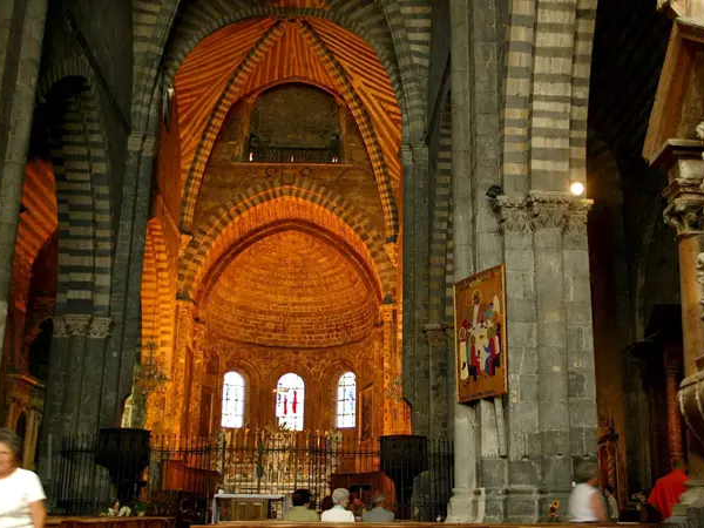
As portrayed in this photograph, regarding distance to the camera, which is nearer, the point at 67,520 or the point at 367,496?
the point at 67,520

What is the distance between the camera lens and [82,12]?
53.3 feet

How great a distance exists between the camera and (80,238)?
17916 mm

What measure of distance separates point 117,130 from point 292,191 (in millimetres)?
11167

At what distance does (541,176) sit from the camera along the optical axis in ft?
39.2

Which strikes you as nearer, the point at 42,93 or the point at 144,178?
the point at 42,93

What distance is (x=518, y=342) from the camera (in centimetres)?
1134

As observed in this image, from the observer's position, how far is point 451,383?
15.0 metres

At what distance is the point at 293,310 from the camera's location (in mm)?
33337

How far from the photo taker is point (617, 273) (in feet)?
59.4

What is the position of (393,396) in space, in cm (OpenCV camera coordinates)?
(113, 359, 2460)

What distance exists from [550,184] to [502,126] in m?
1.06

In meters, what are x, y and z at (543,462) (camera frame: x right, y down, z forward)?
(2.34, 2.42, 10.97)

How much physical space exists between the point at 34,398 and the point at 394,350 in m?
10.0

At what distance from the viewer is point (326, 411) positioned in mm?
33047

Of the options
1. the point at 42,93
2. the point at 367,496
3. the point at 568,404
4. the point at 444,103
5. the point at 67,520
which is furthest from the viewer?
the point at 367,496

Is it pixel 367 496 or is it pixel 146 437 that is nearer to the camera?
pixel 146 437

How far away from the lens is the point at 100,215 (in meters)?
18.0

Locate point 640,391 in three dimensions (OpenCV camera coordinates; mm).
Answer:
(5527, 2443, 17220)

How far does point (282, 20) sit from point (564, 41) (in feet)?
52.4

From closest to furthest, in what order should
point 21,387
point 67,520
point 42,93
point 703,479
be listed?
1. point 703,479
2. point 67,520
3. point 42,93
4. point 21,387

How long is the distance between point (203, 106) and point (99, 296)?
11051 millimetres

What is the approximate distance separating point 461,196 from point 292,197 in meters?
16.8
